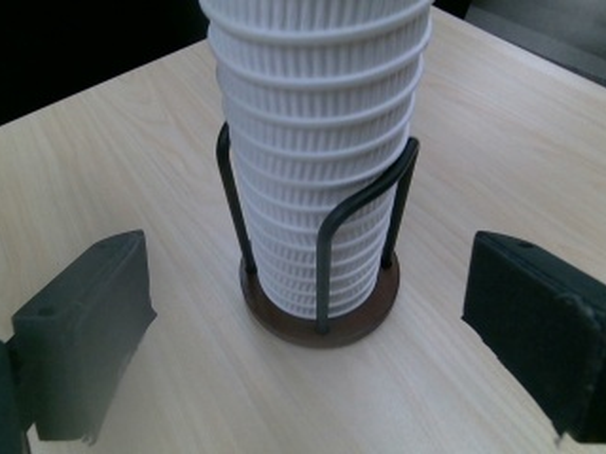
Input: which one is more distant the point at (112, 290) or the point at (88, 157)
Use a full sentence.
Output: In this photo, of the point at (112, 290) and the point at (88, 157), the more distant one is the point at (88, 157).
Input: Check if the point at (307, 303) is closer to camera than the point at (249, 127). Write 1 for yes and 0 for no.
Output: 0
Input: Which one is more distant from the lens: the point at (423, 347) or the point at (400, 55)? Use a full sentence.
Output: Between the point at (400, 55) and the point at (423, 347), the one that lies farther from the camera is the point at (423, 347).
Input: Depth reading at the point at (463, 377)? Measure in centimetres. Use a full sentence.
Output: The scene depth at the point at (463, 377) is 24.9cm.
